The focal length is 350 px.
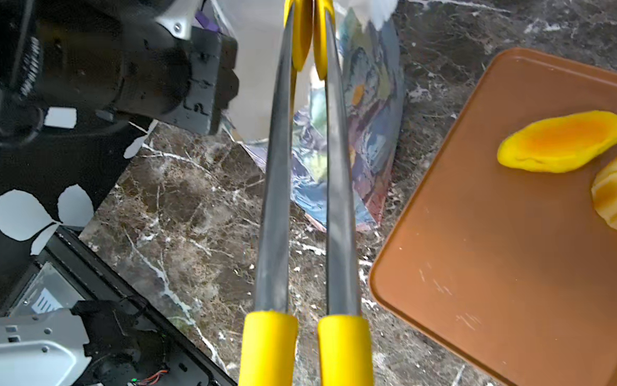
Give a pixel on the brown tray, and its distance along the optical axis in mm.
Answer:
(511, 287), 406 mm

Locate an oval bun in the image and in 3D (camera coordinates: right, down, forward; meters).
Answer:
[560,141], at (0.285, -0.052, 0.418)

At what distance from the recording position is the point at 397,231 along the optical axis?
0.467 m

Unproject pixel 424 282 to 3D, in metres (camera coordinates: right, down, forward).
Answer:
(0.143, 0.105, 0.433)

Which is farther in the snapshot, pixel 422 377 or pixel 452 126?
pixel 452 126

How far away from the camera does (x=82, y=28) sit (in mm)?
186

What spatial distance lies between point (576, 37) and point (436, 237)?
0.321m

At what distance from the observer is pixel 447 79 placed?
54.1cm

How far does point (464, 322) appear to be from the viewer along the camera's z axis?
1.325ft

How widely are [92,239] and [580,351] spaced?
0.709m

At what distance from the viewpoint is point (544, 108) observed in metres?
0.481

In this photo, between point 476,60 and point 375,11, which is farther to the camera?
point 476,60

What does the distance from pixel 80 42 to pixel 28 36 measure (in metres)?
0.023

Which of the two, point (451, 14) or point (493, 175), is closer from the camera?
point (493, 175)

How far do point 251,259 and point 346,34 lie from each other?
0.327 m

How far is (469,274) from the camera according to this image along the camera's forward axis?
16.66 inches

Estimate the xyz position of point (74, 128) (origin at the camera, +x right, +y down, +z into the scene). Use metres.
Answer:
(-0.155, -0.038, 0.237)

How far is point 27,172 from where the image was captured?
0.571m

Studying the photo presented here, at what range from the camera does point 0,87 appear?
17.7 cm
